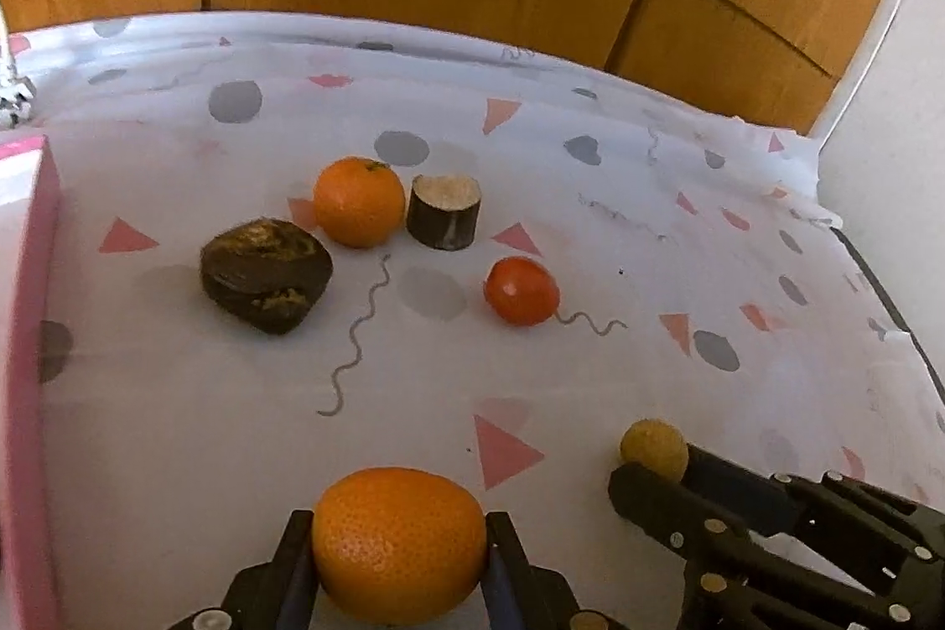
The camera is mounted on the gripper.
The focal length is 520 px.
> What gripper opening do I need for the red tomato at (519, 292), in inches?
about 1.2 inches
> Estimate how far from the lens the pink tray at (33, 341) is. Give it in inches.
about 5.4 inches
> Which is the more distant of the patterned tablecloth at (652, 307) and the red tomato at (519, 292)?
the patterned tablecloth
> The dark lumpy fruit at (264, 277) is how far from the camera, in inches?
about 6.4 inches
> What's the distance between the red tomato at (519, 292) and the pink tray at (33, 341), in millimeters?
about 177 millimeters
